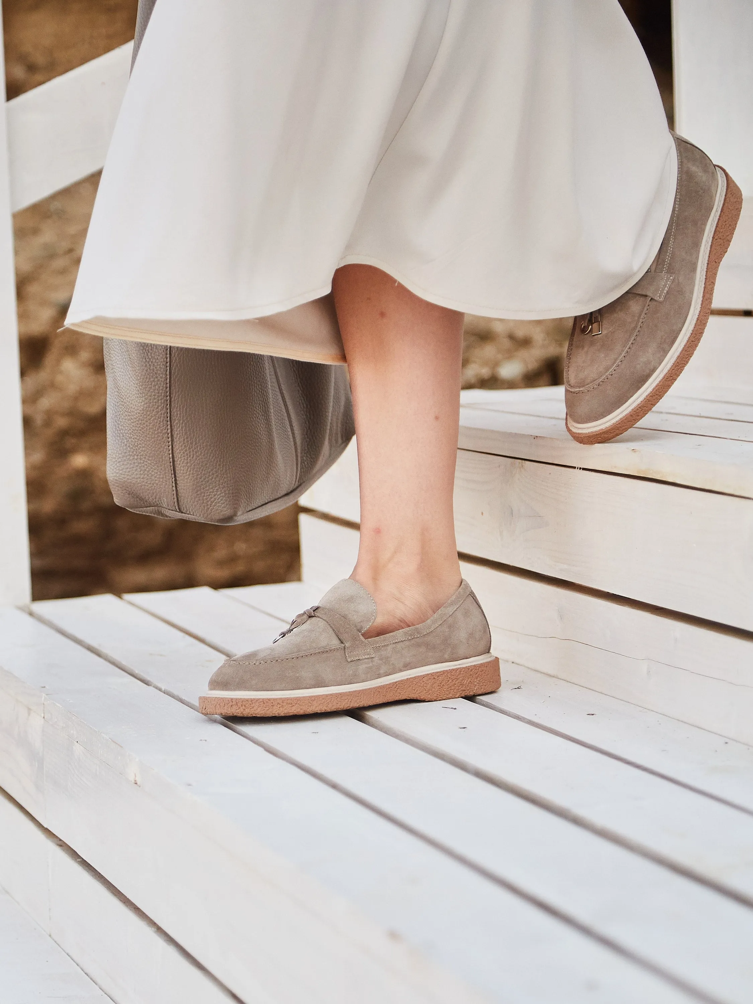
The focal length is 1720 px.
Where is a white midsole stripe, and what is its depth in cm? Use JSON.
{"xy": [357, 686], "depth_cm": 142.8}
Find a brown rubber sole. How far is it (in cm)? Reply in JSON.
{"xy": [358, 695], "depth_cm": 142.9}
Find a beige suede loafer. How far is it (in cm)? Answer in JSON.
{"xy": [653, 311], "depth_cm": 148.2}
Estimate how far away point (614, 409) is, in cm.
148.9
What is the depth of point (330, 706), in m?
1.424
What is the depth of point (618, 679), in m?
1.501
